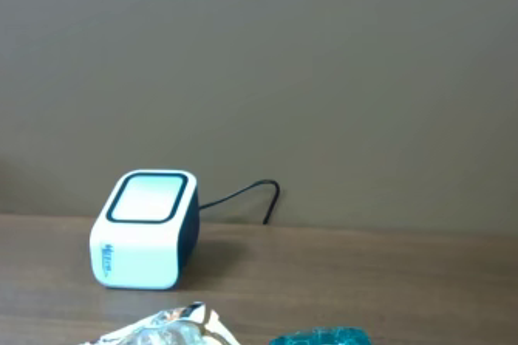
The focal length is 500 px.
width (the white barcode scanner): 10.5 centimetres.
